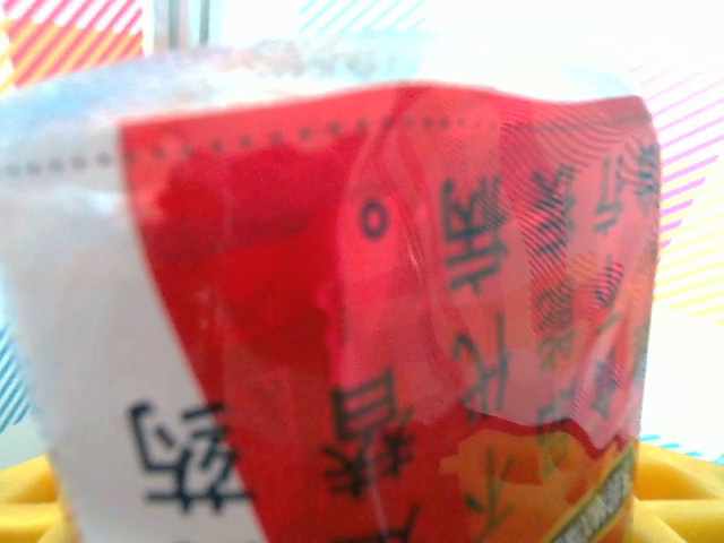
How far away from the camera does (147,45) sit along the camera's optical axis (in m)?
0.292

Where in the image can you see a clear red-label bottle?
(373, 307)

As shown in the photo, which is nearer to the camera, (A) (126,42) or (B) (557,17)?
(B) (557,17)

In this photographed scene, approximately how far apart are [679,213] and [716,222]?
0.061 feet

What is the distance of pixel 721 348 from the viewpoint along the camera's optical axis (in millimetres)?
266

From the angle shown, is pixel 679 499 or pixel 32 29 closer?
pixel 679 499

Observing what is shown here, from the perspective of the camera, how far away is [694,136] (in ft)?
0.771

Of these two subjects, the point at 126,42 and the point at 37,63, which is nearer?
the point at 37,63

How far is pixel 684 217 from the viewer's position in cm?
25.0

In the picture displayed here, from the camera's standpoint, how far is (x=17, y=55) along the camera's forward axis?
233 mm

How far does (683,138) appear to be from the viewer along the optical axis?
0.237m

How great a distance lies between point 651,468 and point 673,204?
0.237m

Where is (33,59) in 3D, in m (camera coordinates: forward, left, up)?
(0.240, 0.176, 0.117)

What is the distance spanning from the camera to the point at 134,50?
0.943ft

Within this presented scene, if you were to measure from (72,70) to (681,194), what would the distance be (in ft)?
1.170

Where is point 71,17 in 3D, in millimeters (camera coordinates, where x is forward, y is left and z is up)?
(251, 162, 146)

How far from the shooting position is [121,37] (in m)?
0.280

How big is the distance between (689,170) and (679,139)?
0.018 metres
